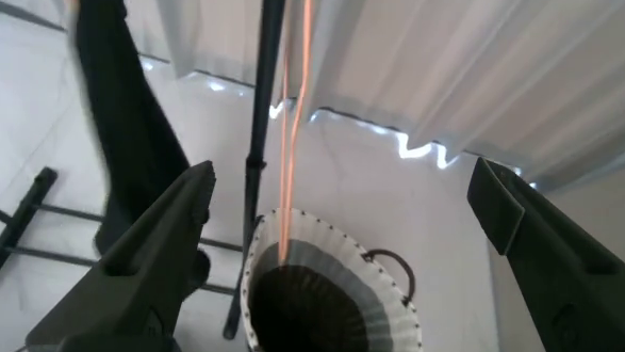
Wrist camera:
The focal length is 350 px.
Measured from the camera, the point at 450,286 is 128 cm away.
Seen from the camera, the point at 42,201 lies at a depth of 113 cm.
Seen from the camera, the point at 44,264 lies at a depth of 105 cm.
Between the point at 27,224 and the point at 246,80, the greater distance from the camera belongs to the point at 246,80.
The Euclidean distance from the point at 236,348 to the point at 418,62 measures 113 cm.
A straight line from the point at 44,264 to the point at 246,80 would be 97 cm long.
